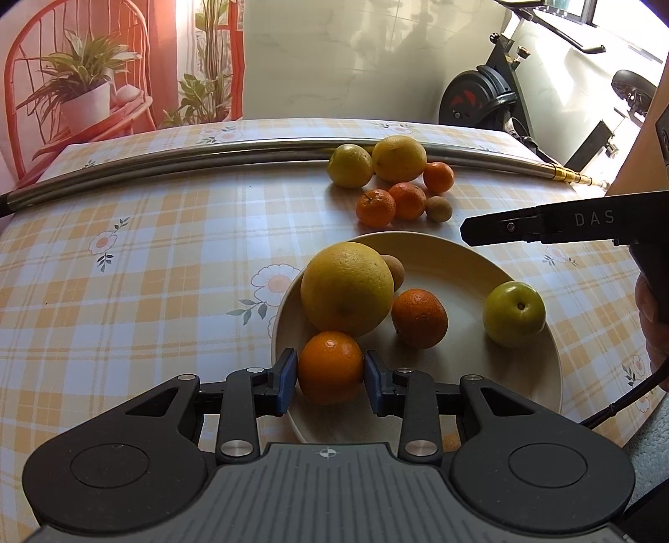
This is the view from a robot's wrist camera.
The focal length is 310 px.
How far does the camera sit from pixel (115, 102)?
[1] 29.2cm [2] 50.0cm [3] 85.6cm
2
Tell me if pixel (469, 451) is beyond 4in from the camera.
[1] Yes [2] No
2
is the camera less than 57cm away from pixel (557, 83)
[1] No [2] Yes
1
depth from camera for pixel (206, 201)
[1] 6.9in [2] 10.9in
2
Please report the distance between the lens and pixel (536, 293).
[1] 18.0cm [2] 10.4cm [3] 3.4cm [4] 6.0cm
1
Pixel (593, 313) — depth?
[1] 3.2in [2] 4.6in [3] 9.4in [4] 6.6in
3
